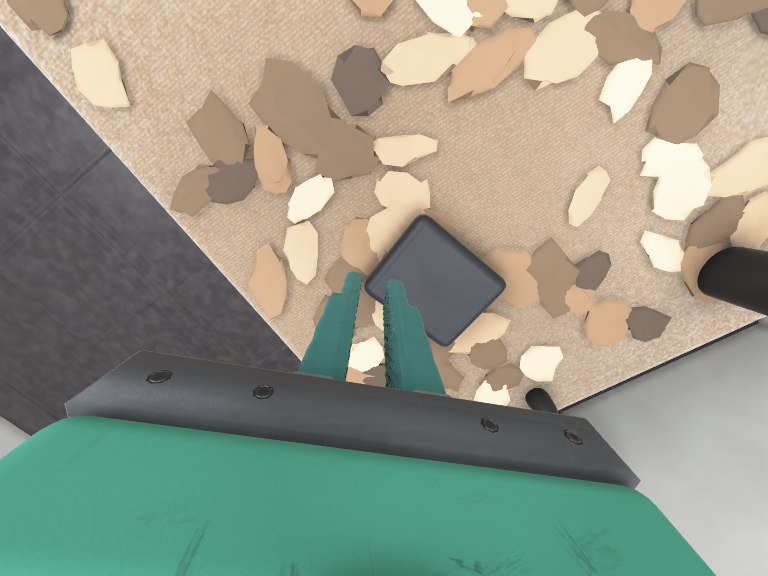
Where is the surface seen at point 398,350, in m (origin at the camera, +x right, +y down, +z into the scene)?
(0.006, 0.027, 0.117)

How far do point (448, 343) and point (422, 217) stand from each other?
139 millimetres

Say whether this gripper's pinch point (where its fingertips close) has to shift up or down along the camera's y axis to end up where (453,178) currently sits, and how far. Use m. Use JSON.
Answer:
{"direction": "up", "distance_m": 0.108}

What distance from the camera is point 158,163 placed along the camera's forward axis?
0.848 ft

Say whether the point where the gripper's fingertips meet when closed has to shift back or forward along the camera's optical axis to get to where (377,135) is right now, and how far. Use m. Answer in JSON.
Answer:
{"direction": "forward", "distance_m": 0.045}

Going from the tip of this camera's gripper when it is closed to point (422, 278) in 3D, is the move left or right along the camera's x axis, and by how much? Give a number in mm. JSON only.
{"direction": "right", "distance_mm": 47}

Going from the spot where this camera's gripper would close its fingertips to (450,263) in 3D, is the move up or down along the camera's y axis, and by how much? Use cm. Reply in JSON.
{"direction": "up", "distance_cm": 2.6}

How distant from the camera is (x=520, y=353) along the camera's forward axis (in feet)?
1.115

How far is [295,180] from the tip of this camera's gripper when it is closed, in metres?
0.143

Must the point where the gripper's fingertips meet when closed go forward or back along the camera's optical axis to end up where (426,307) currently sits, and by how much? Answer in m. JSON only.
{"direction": "forward", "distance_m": 0.077}

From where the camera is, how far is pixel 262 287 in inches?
11.82

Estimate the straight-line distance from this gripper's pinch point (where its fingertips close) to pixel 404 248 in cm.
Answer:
7.4

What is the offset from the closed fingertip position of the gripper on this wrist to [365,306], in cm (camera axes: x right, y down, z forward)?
(-1.3, 1.9, 10.2)

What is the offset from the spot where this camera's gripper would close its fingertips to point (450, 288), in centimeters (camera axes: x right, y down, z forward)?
(7.6, -0.1, 7.0)

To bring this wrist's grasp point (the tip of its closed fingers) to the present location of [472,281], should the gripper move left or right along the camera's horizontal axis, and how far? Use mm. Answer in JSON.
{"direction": "right", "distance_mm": 97}

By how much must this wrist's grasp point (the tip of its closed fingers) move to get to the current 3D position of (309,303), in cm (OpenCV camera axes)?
(-7.6, 1.6, 10.3)

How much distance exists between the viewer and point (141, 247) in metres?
1.024

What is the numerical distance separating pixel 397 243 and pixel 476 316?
0.375ft

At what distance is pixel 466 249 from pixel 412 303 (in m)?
0.075

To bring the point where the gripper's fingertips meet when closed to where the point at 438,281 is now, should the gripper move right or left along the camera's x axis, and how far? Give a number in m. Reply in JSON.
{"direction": "right", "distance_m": 0.063}
